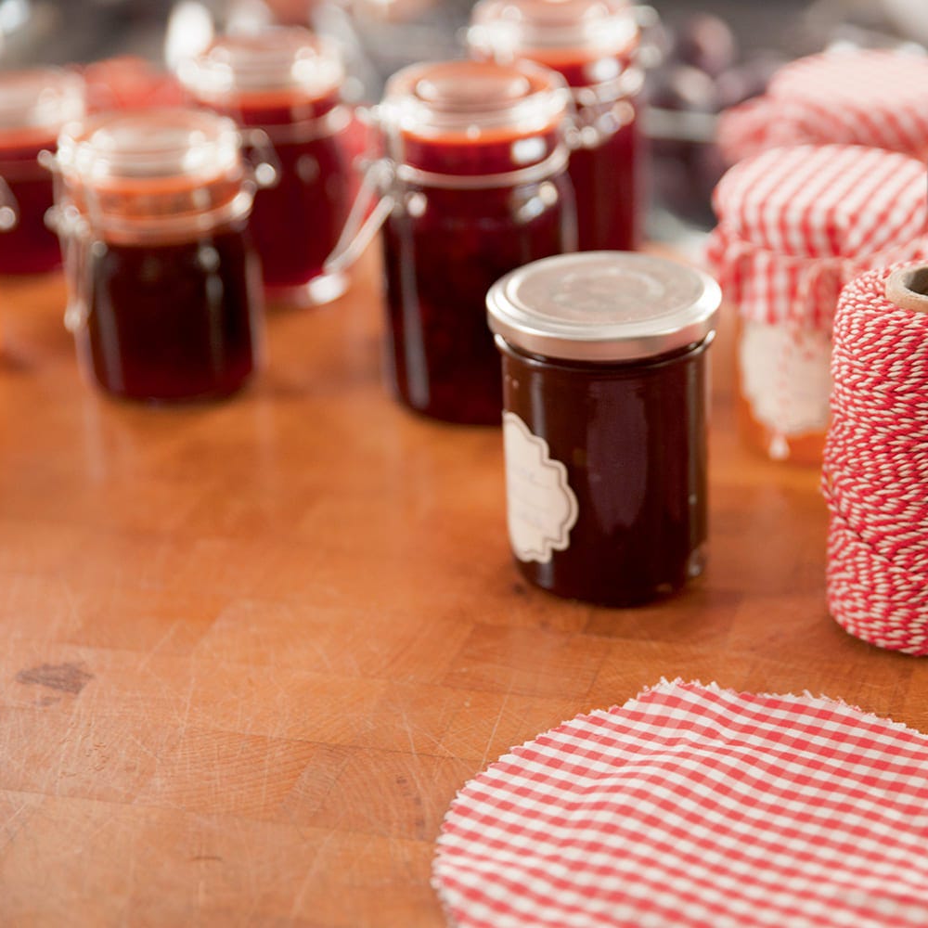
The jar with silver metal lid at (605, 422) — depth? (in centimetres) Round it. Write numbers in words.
seventy-eight centimetres
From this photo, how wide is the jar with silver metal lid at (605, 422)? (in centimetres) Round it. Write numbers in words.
seven centimetres
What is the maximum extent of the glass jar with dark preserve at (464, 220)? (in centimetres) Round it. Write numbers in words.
fourteen centimetres
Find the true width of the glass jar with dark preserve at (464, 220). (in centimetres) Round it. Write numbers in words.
eight centimetres
